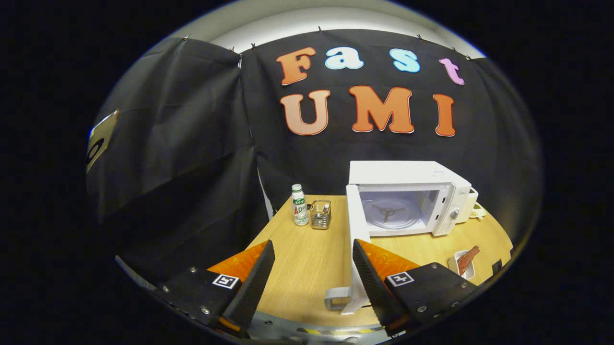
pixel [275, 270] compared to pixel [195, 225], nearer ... pixel [275, 270]
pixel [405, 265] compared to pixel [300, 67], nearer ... pixel [405, 265]
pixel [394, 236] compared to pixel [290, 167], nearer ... pixel [394, 236]
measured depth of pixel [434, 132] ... 64.1 cm
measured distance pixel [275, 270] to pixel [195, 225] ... 50.3 cm
